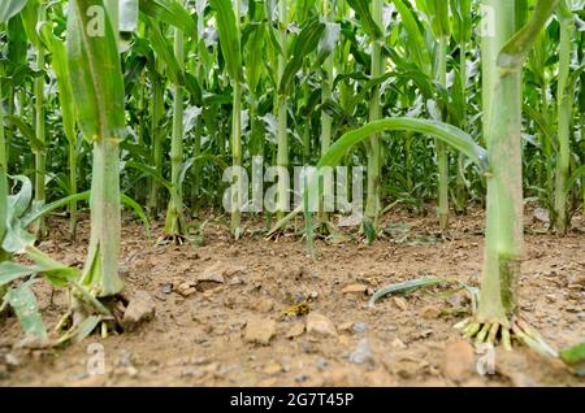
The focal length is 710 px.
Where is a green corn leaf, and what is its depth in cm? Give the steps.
Pixel: (412, 126)
Endpoints: (323, 155), (481, 147)
Size in the image = sqrt((481 - 323)**2 + (155 - 147)**2) = 158 px
Actual size ~ 11.9 cm
Distance = focal length * actual size / size in the image = 710 * 11.9 / 158 = 53.5 cm
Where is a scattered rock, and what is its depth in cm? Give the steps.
Pixel: (138, 311)
Endpoints: (125, 329), (148, 294)
Size in the image = sqrt((148 - 125)**2 + (329 - 294)**2) = 42 px
Actual size ~ 3.3 cm
Distance = focal length * actual size / size in the image = 710 * 3.3 / 42 = 55.8 cm
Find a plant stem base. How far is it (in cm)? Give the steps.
Pixel: (505, 334)
Endpoints: (455, 325), (557, 352)
Size in the image = sqrt((557 - 455)**2 + (352 - 325)**2) = 106 px
Actual size ~ 7.6 cm
Distance = focal length * actual size / size in the image = 710 * 7.6 / 106 = 50.9 cm
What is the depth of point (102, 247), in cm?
54.2
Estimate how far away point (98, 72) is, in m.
0.530
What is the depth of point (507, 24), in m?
0.526
